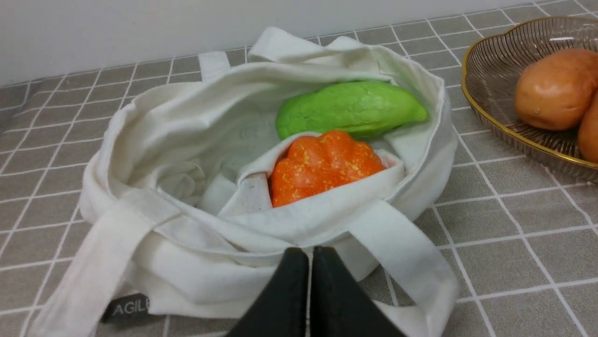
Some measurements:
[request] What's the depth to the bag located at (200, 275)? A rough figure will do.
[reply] About 206 mm.
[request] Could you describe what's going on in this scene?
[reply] An open fabric bag sits on a surface marked with a grid of pale lines, holding a smooth, elongated object and a lumpy, ridged one. To the right is part of a shallow basket or bowl with rounded, bread-like items in it. Dark gripper fingers poke in from the bottom edge.
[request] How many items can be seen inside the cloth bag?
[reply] Two items.
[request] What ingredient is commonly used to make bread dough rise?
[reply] Yeast.
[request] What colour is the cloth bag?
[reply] The cloth bag is white.
